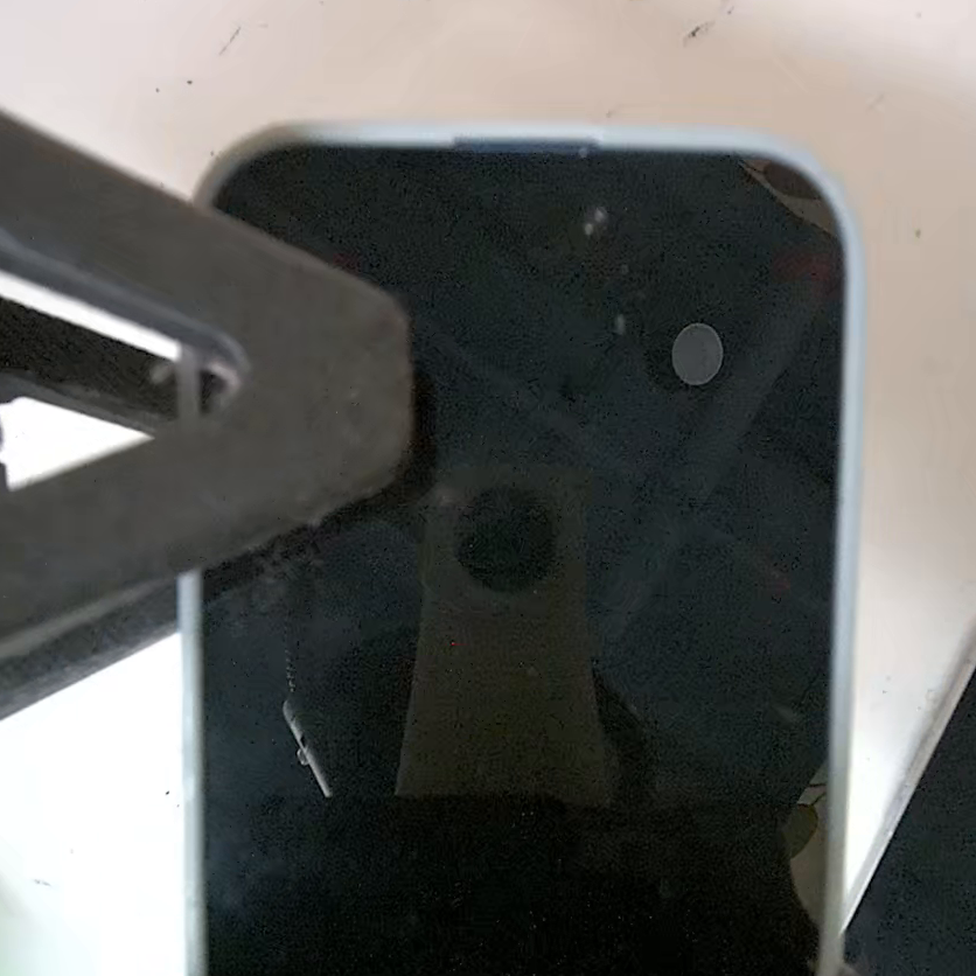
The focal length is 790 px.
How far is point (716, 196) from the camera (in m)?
0.084
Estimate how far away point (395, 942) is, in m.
0.087
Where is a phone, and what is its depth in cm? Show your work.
Location: (515, 674)
Edges: (199, 712), (833, 728)
Apparent size = sqrt((833 - 199)^2 + (728 - 712)^2) = 634 px
True size: about 7.0 cm
Depth = focal length * true size / apparent size = 790 * 7.0 / 634 = 8.7 cm
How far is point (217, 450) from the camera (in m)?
0.066
